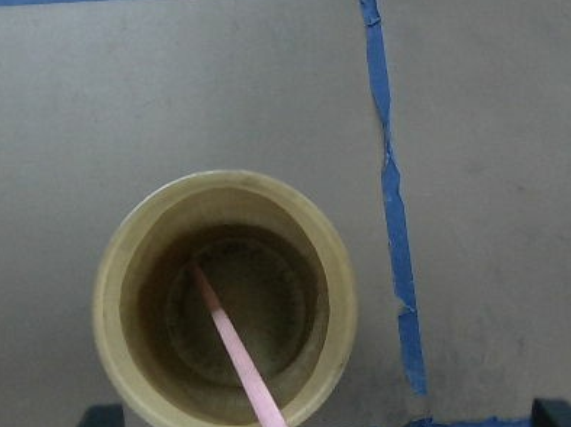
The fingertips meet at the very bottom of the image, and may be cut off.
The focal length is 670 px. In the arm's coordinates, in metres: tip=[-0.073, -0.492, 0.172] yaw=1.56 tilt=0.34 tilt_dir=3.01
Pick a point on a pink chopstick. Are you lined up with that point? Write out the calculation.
Pink chopstick: at (242, 366)
Spot straight below the gripper: (309, 408)
Error right in the image ≈ -0.020 m
Error up in the image ≈ 0.012 m
Image right, in the arm's axes = (cos(yaw), sin(yaw)) = (cos(1.56), sin(1.56)) = (0.011, 1.000)
Image up, in the arm's axes = (-sin(yaw), cos(yaw)) = (-1.000, 0.011)
Move = error right · image right + error up · image up = -0.020 · (0.011, 1.000) + 0.012 · (-1.000, 0.011) = (-0.012, -0.020) m
Target = tip + move = (-0.073, -0.492) + (-0.012, -0.020) = (-0.085, -0.512) m
Distance to move = √((-0.012)² + (-0.020)²) = 0.023 m
Lined up (within 0.02 m)? 0.023 ≥ 0.02, so no
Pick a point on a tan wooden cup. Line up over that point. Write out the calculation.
Tan wooden cup: at (121, 322)
Spot straight below the gripper: (309, 408)
Error right in the image ≈ -0.059 m
Error up in the image ≈ 0.026 m
Image right, in the arm's axes = (cos(yaw), sin(yaw)) = (cos(1.56), sin(1.56)) = (0.011, 1.000)
Image up, in the arm's axes = (-sin(yaw), cos(yaw)) = (-1.000, 0.011)
Move = error right · image right + error up · image up = -0.059 · (0.011, 1.000) + 0.026 · (-1.000, 0.011) = (-0.027, -0.059) m
Target = tip + move = (-0.073, -0.492) + (-0.027, -0.059) = (-0.100, -0.551) m
Distance to move = √((-0.027)² + (-0.059)²) = 0.065 m
Lined up before moving (within 0.02 m)? 0.065 ≥ 0.02, so no
